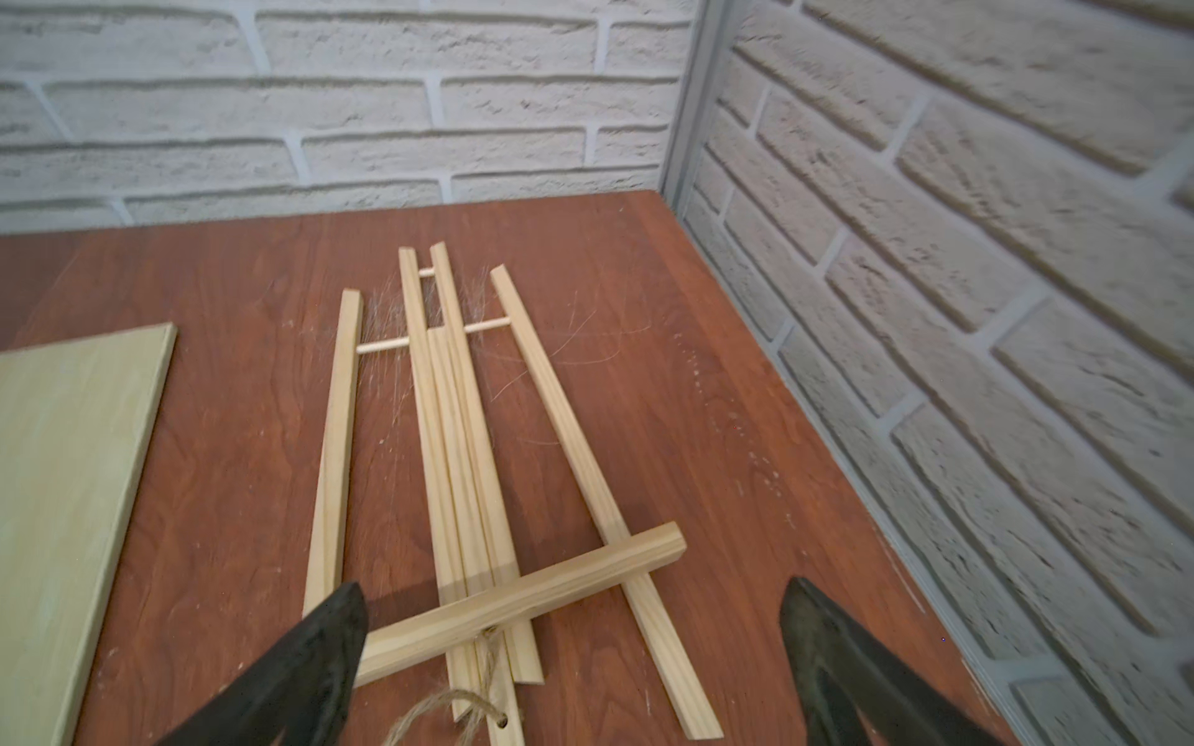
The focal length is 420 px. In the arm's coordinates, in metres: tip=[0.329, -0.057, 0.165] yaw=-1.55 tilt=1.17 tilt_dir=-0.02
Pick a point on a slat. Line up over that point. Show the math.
Slat: pixel (686, 692)
Where the gripper would land: (552, 686)
Gap right in the image ≈ 0.067 m
Gap up in the image ≈ -0.003 m
Image right, in the arm's axes = (cos(yaw), sin(yaw)) = (cos(-1.55), sin(-1.55)) = (0.021, -1.000)
Image up, in the arm's axes = (-sin(yaw), cos(yaw)) = (1.000, 0.021)
Move = gap right × image right + gap up × image up = 0.067 × (0.021, -1.000) + (-0.003) × (1.000, 0.021) = (-0.002, -0.067) m
Goal = tip + move = (0.329, -0.057) + (-0.002, -0.067) = (0.327, -0.124) m
Distance to move = √((-0.002)² + (-0.067)²) = 0.067 m
Lined up already (within 0.02 m)? 0.067 ≥ 0.02, so no
